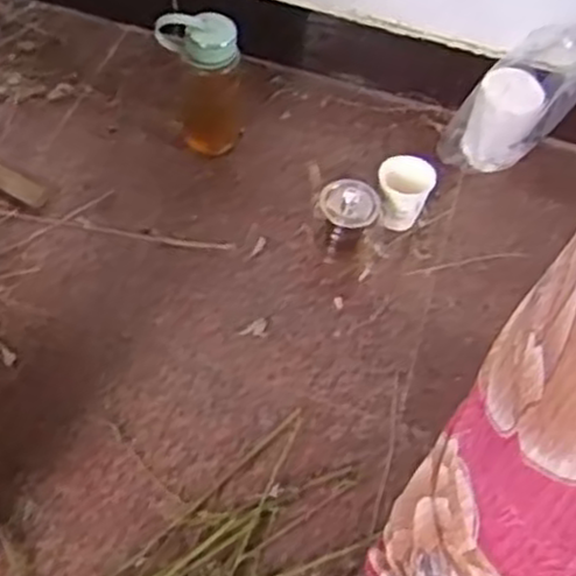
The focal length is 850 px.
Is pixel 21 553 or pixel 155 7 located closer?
pixel 21 553

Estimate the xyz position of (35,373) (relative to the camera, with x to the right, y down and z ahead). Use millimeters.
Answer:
(-297, 101, 1005)

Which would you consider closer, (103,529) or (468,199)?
(103,529)

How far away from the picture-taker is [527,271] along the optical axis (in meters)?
1.14

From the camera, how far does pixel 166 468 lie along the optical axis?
95.1cm

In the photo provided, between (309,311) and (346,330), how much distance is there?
0.05 meters

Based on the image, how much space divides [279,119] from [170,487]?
23.03 inches

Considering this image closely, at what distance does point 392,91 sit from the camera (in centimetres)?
132.9

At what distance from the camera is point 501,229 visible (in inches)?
46.17

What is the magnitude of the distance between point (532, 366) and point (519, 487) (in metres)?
0.04

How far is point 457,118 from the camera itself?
1182mm

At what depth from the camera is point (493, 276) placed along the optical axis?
1.13m

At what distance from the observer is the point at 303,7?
4.164 ft

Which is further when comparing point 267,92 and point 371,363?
point 267,92

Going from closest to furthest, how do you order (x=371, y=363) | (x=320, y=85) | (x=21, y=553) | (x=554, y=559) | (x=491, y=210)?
(x=554, y=559) → (x=21, y=553) → (x=371, y=363) → (x=491, y=210) → (x=320, y=85)

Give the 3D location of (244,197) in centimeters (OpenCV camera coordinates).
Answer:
(-6.0, -12.4, 116.3)

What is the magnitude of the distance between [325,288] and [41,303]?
0.36m

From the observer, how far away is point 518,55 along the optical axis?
1115 millimetres

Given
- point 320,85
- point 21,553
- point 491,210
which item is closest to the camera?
point 21,553

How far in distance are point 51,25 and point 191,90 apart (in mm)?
296

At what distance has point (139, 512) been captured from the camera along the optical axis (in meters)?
0.92

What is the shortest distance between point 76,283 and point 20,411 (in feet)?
0.62

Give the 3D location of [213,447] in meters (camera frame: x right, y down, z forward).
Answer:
(-0.083, 0.179, 0.961)
